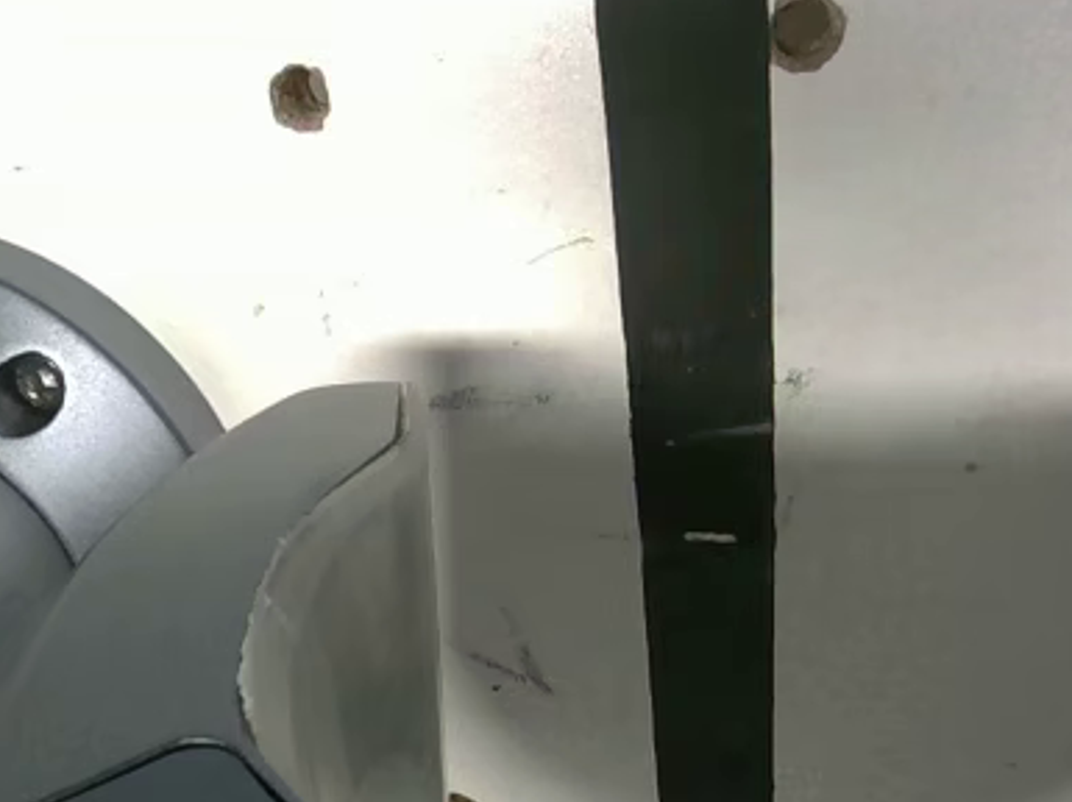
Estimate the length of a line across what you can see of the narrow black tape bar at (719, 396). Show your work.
Physical size ~ 2.0 cm
Edge pixels: (632, 398), (774, 396)
Size in the image = sqrt((774 - 632)**2 + (398 - 396)**2) = 142 px
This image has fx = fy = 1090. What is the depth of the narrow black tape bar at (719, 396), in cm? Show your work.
Depth = focal length * physical size / size in the image = 1090 * 2.0 / 142 = 15.4 cm
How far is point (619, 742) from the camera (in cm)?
19.3
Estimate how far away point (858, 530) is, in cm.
15.9
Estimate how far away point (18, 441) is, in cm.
16.5
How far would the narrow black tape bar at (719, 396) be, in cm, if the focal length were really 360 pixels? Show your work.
Depth = focal length * physical size / size in the image = 360 * 2.0 / 142 = 5.1 cm
